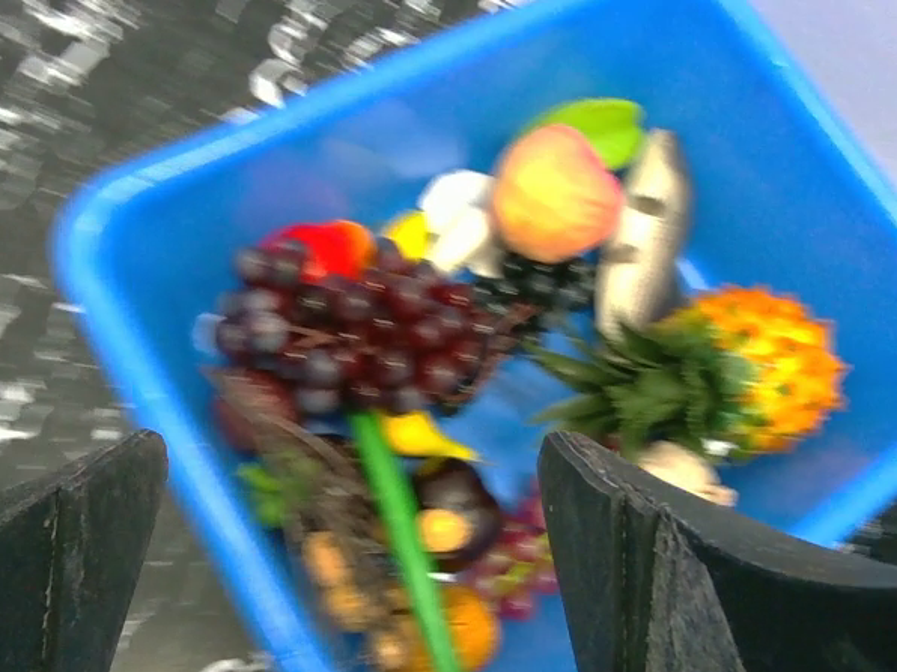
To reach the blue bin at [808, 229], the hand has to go right.
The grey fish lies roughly 32 centimeters from the fingertips.
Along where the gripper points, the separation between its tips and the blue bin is 22 centimeters.
